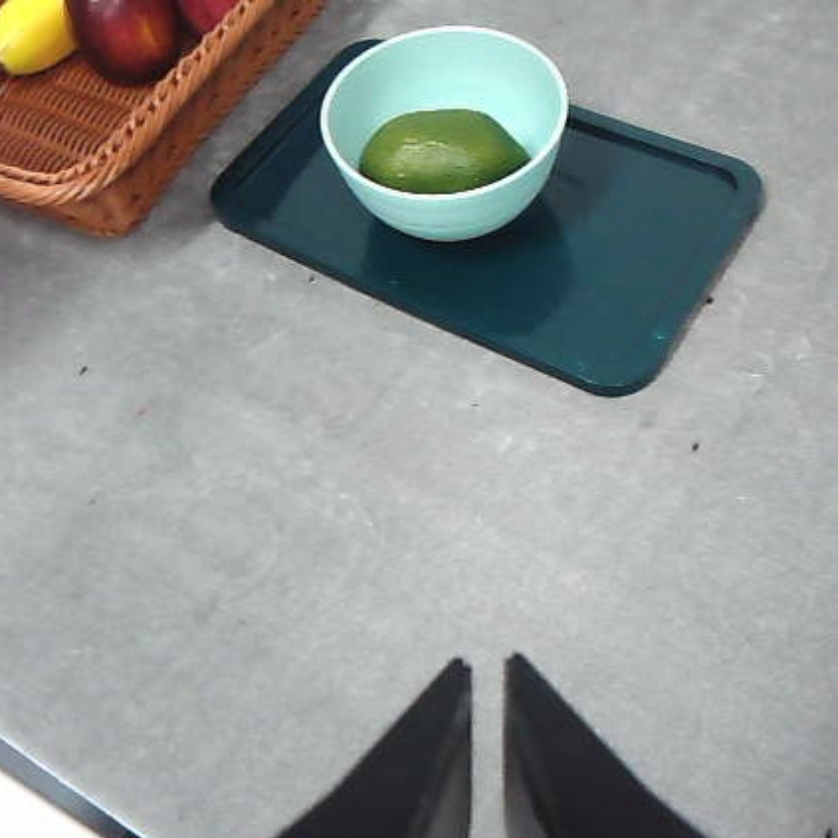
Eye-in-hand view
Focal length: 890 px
**Question:** From where this photo was taken, how far away is the dark tray at pixel column 627, row 260 (centimeters)?
**Answer:** About 46.0 cm.

**Question:** From the camera's point of view, which is nearer: the yellow fruit at pixel column 28, row 32 or the olive-green avocado at pixel column 442, row 149?
**Answer:** The olive-green avocado.

**Question:** What does the olive-green avocado at pixel column 442, row 149 measure lengthwise (centimeters)?
**Answer:** About 8.0 cm.

